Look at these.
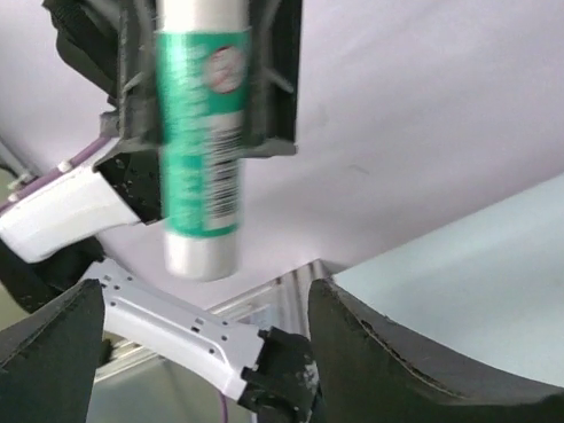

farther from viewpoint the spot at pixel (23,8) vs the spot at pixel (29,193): spot at pixel (23,8)
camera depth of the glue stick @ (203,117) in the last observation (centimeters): 11
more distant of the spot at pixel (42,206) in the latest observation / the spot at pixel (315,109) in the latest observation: spot at pixel (315,109) in the latest observation
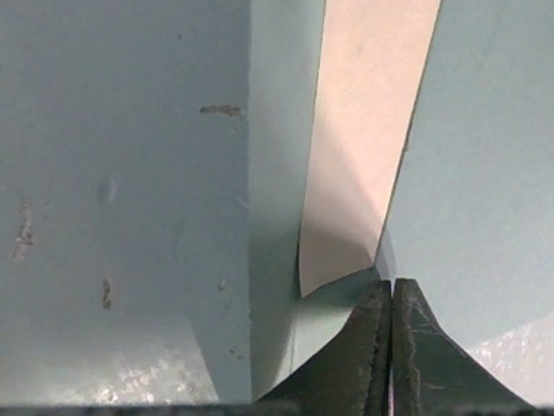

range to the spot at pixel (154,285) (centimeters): 12
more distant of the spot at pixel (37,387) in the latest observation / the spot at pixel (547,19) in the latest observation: spot at pixel (547,19) in the latest observation
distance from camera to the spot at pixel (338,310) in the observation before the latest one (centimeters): 12
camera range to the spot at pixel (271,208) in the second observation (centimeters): 13
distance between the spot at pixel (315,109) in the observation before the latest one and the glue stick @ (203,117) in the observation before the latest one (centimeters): 59
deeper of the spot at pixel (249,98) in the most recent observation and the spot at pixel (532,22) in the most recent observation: spot at pixel (532,22) in the most recent observation
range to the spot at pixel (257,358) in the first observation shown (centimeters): 47
